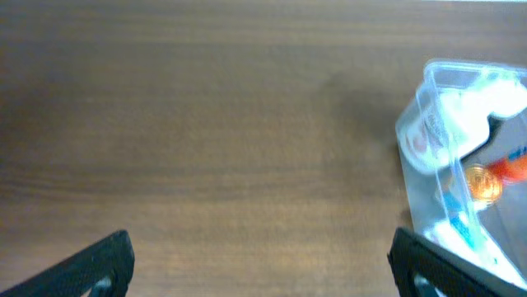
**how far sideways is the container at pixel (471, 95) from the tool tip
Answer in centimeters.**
20.3 cm right

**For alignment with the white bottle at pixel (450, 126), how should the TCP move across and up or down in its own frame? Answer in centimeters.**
18.9 cm right and 2.5 cm down

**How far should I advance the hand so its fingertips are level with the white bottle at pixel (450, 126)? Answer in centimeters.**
about 18.1 cm

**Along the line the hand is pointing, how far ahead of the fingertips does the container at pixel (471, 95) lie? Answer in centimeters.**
about 18.5 cm

